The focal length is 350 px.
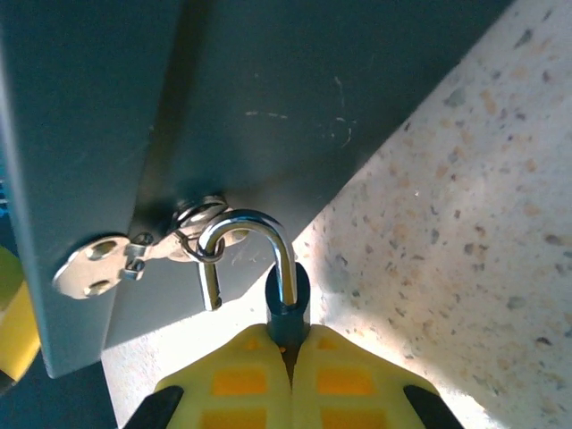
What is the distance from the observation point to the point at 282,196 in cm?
9.1

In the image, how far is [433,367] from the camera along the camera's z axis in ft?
0.286

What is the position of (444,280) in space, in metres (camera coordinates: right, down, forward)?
(0.036, 0.014, 0.081)

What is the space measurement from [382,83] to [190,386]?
68 millimetres

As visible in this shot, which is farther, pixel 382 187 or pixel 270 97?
pixel 382 187

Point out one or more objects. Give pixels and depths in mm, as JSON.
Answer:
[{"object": "box", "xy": [268, 89], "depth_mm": 59}, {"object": "padlock", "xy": [289, 299], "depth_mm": 83}, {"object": "metal hasp", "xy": [94, 266], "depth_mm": 70}]

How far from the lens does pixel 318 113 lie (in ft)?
0.228

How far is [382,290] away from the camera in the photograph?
9.5 cm

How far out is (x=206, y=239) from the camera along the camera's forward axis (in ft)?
0.254

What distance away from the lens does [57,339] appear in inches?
3.60

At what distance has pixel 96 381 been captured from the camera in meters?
0.623

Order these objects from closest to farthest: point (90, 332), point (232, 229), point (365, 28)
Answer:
point (365, 28), point (232, 229), point (90, 332)

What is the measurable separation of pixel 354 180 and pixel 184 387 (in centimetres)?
6.4

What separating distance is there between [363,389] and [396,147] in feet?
0.177

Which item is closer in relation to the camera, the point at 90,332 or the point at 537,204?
the point at 537,204

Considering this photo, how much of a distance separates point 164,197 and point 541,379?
8.3 centimetres

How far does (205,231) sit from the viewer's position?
7.7 centimetres

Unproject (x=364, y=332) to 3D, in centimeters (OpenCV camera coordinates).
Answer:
(2.3, 3.4, 10.3)
